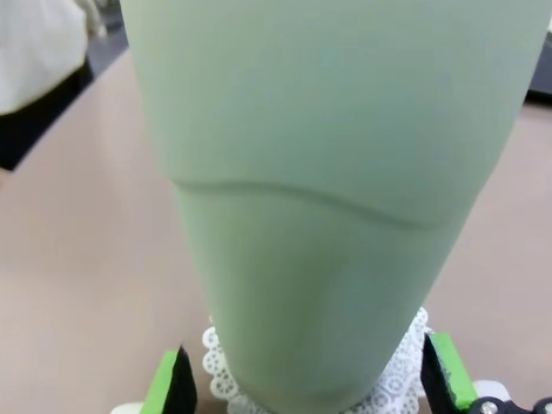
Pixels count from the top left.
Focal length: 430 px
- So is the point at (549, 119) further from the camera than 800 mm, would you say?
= no
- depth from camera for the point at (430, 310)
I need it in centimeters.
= 18.3
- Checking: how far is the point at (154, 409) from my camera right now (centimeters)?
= 9.8
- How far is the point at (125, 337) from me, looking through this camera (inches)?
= 6.7
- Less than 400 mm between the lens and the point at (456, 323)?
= yes
